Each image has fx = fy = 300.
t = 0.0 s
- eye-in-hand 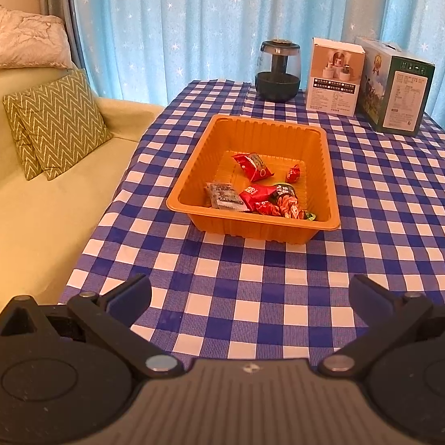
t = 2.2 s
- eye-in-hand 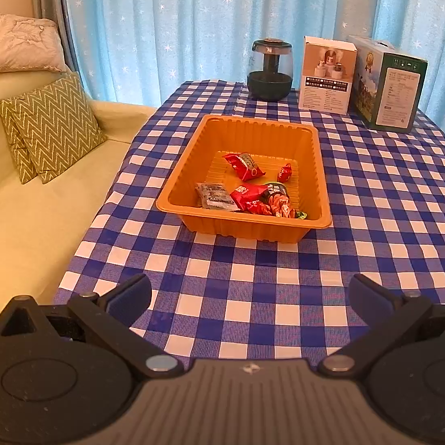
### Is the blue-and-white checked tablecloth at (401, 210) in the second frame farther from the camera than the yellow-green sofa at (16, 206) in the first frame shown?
No

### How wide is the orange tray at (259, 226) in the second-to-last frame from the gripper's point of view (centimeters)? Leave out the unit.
21.7

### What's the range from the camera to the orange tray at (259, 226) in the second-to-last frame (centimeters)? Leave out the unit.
39.0

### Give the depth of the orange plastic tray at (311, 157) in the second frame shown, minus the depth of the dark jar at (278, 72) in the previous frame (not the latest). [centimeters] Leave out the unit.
-29.7

